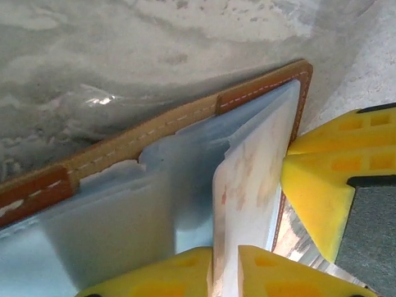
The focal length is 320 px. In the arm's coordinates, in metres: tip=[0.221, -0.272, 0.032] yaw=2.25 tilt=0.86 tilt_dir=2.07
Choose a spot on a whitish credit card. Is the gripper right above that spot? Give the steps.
Whitish credit card: pixel (254, 167)
Going straight down, the gripper lands at: (202, 245)
Offset right in the image ≈ 0.024 m
Offset up in the image ≈ 0.015 m
Image right, in the arm's axes = (cos(yaw), sin(yaw)) = (cos(2.25), sin(2.25)) = (-0.628, 0.778)
Image up, in the arm's axes = (-sin(yaw), cos(yaw)) = (-0.778, -0.628)
Move = offset right * image right + offset up * image up = 0.024 * (-0.628, 0.778) + 0.015 * (-0.778, -0.628) = (-0.027, 0.009) m
New position = tip + move = (0.221, -0.272) + (-0.027, 0.009) = (0.194, -0.263) m
Length of the move = sqrt((-0.027)^2 + 0.009^2) = 0.028 m
Lined up (within 0.02 m)? 0.028 >= 0.02, so no
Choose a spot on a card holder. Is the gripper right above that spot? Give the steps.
Card holder: pixel (160, 129)
Going straight down, the gripper lands at: (202, 245)
Offset right in the image ≈ -0.004 m
Offset up in the image ≈ 0.039 m
Image right, in the arm's axes = (cos(yaw), sin(yaw)) = (cos(2.25), sin(2.25)) = (-0.628, 0.778)
Image up, in the arm's axes = (-sin(yaw), cos(yaw)) = (-0.778, -0.628)
Move = offset right * image right + offset up * image up = -0.004 * (-0.628, 0.778) + 0.039 * (-0.778, -0.628) = (-0.028, -0.028) m
New position = tip + move = (0.221, -0.272) + (-0.028, -0.028) = (0.193, -0.300) m
Length of the move = sqrt((-0.028)^2 + (-0.028)^2) = 0.040 m
Lined up (within 0.02 m)? 0.040 >= 0.02, so no
